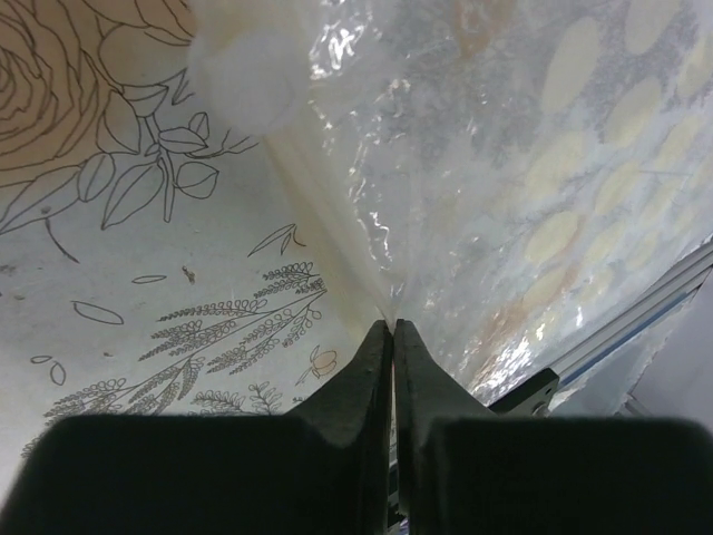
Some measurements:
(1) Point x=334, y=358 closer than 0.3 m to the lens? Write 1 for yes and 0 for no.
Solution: 1
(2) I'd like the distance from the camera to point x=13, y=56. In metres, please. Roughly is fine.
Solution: Close to 0.08 m.
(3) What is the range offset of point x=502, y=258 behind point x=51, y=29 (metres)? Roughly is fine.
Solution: Close to 0.12 m.
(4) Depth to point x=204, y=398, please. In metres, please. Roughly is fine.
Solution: Somewhere near 0.15 m.
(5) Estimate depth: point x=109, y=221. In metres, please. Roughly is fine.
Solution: It's 0.10 m away.
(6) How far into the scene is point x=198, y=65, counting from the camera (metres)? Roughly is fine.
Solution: I'd estimate 0.09 m.
